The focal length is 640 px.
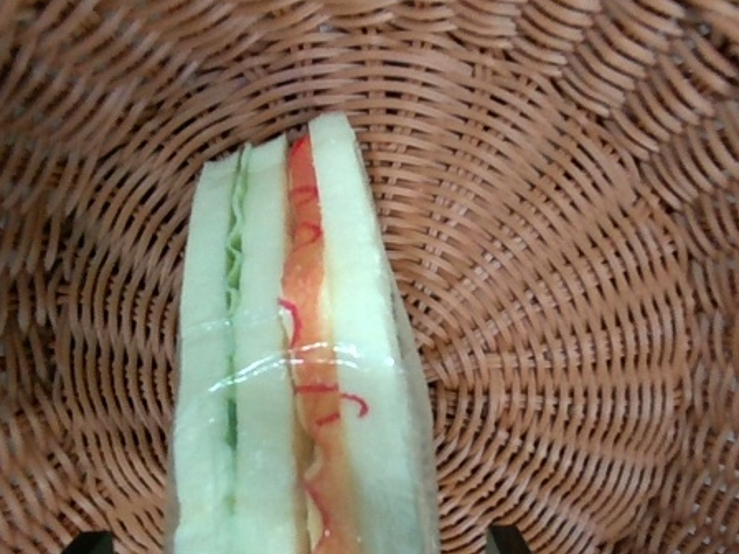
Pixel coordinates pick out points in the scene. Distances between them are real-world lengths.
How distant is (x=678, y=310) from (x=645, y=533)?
0.262 feet

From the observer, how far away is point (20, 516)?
207 millimetres

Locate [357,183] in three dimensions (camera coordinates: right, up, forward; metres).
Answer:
(-0.003, 0.022, 0.159)

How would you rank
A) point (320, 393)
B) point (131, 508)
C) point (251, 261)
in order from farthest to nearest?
1. point (131, 508)
2. point (251, 261)
3. point (320, 393)

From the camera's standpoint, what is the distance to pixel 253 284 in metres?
0.146

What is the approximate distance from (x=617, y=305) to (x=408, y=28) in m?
0.107

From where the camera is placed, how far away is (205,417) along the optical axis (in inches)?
5.25

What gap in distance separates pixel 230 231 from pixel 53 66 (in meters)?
0.068

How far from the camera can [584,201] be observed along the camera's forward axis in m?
0.200

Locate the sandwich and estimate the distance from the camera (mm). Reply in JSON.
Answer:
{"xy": [304, 467], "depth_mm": 124}

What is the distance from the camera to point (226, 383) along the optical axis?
135 millimetres

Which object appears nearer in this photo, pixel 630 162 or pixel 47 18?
pixel 47 18

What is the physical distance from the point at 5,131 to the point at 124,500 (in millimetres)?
126

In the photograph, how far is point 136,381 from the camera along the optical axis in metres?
0.215

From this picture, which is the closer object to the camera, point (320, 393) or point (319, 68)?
point (320, 393)

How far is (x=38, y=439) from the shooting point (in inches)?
8.48

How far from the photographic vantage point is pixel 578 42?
0.180m

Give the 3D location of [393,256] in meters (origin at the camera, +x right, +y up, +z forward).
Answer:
(0.008, 0.006, 0.203)
